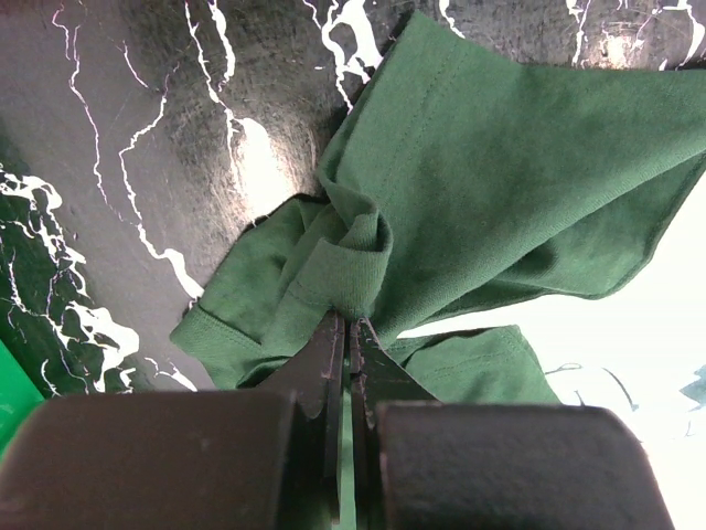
### How much distance separates the camera from the surface at (398, 138)? Report lengths in cm. Roughly is fine. Answer in a sentence.
It's 18 centimeters away.

### How much distance separates the camera from the surface at (609, 374)? Report lengths in cm. Roughly is fine. Answer in a sentence.
It's 25 centimeters away.

### How much distance separates the camera from the surface at (612, 309)? Report lengths in cm. Roughly is fine. Answer in a sentence.
It's 23 centimeters away.

### How much distance separates the camera from the surface at (180, 243)? Report lengths in cm. Roughly is fine. Answer in a sentence.
It's 20 centimeters away.

### How much distance separates the camera from the surface at (135, 336)? Report lengths in cm. Roughly is fine. Answer in a sentence.
It's 23 centimeters away.

